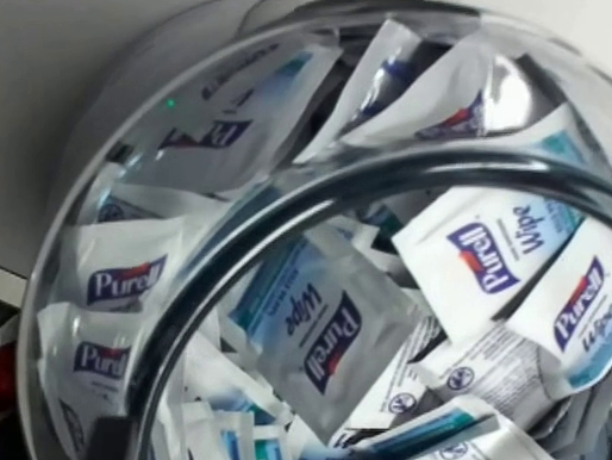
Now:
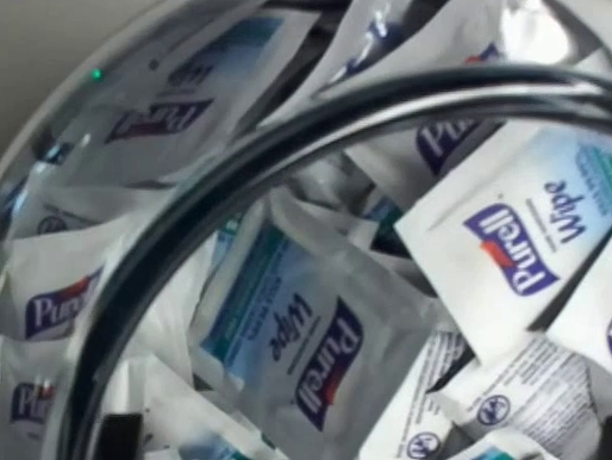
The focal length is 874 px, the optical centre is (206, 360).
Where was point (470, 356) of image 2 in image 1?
[444, 337]
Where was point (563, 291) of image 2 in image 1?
[522, 290]
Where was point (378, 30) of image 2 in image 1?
[389, 66]
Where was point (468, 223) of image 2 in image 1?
[450, 237]
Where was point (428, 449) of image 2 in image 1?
[405, 406]
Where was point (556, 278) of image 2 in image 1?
[517, 280]
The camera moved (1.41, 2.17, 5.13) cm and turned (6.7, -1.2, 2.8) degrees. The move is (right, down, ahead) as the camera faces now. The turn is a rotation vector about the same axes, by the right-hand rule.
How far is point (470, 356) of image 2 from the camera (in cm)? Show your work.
Same point in image 1: (444, 337)
Lens distortion: small
Without the rotation = (444, 337) rotated by (-6.7, 1.2, -2.8) degrees = (466, 427)
Parallax in y = 427 - 356 = 71 px
Pixels from centre = 427 - 360 = 67 px
Depth = (focal length * move down - pixels from centre * move ahead) / parallax = (874 * 2.17 - 67 * 5.13) / 71 = (1896.58 - 343.71) / 71 = 1552.87 / 71 = 21.9 cm
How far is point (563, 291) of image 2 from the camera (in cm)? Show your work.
Same point in image 1: (522, 290)
Lens distortion: small
Without the rotation = (522, 290) rotated by (-6.7, 1.2, -2.8) degrees = (540, 376)
Parallax in y = 376 - 291 = 85 px
Pixels from centre = 376 - 360 = 16 px
Depth = (focal length * move down - pixels from centre * move ahead) / parallax = (874 * 2.17 - 16 * 5.13) / 85 = (1896.58 - 82.08) / 85 = 1814.5 / 85 = 21.3 cm
